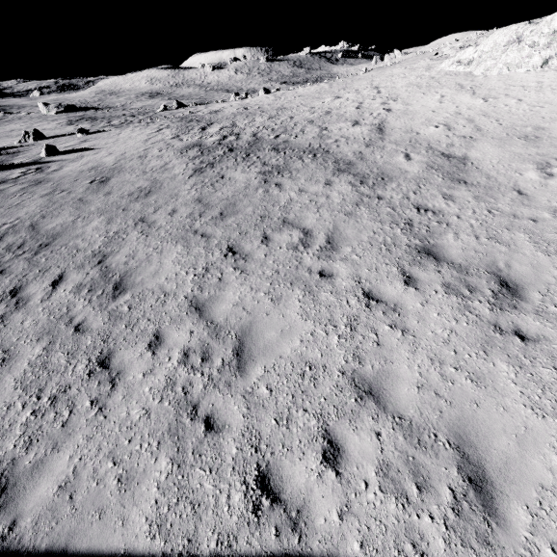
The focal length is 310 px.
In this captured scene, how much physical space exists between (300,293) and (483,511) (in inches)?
184

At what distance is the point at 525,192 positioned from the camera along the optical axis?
9010 mm

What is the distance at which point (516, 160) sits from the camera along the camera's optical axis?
34.2ft

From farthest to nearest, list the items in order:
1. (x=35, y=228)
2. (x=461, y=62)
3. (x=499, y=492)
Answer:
(x=461, y=62), (x=35, y=228), (x=499, y=492)

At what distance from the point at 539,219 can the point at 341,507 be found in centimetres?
850

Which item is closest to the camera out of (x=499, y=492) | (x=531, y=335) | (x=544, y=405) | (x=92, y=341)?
(x=499, y=492)

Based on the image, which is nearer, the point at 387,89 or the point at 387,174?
the point at 387,174

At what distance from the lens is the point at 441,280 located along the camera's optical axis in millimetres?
6985

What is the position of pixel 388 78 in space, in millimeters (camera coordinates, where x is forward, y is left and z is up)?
(25949, -9565, 17345)

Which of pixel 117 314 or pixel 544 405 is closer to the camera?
pixel 544 405

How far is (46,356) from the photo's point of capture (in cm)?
666

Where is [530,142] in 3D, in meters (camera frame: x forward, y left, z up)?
(11.14, -9.36, 5.08)

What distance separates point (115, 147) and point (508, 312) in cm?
2296

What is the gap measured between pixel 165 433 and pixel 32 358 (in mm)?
3721

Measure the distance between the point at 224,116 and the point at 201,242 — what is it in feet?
77.4

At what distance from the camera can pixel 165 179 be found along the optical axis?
1372 cm

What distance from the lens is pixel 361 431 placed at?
4.90m

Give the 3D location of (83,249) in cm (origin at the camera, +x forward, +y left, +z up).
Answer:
(966, 607, 94)

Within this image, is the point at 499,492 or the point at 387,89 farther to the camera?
the point at 387,89

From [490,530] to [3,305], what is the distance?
1073 cm

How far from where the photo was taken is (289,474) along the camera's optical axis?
15.1 feet

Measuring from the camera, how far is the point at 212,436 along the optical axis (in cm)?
513

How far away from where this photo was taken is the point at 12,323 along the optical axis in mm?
7476
